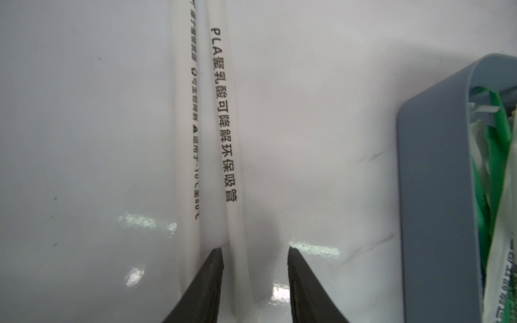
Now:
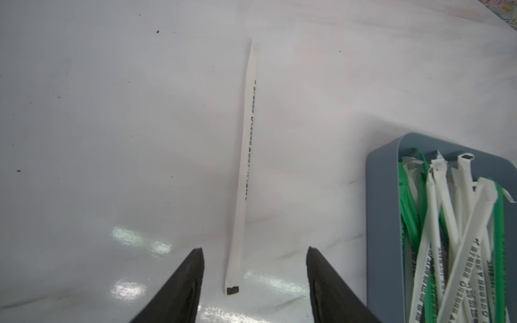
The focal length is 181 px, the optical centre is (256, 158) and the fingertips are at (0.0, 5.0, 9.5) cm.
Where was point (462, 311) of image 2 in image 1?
out of view
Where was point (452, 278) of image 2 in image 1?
out of view
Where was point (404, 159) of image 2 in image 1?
[468, 104]
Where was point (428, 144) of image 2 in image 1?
[509, 74]
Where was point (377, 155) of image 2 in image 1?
[423, 100]
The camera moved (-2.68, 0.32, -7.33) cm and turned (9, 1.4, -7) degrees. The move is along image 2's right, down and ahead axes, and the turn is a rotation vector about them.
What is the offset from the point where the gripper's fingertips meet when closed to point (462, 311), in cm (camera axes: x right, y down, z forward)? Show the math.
Same point in image 1: out of view, so can't triangulate
Depth by eye ≈ 16.4 cm
Right of the camera ≈ 18.8 cm
Down from the camera ≈ 13.0 cm
Offset = (right, down, depth) - fingertips = (18.8, 13.0, 16.4) - (0.0, 5.0, 9.5) = (18.8, 8.0, 6.9) cm
Between the fingers? no
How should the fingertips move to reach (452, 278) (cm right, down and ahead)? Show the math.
Same point in image 1: out of view, so can't triangulate
Depth by eye ≈ 16.8 cm
Right of the camera ≈ 18.3 cm
Down from the camera ≈ 10.5 cm
Offset = (right, down, depth) - fingertips = (18.3, 10.5, 16.8) - (0.0, 5.0, 9.5) = (18.3, 5.5, 7.3) cm
Between the fingers? no
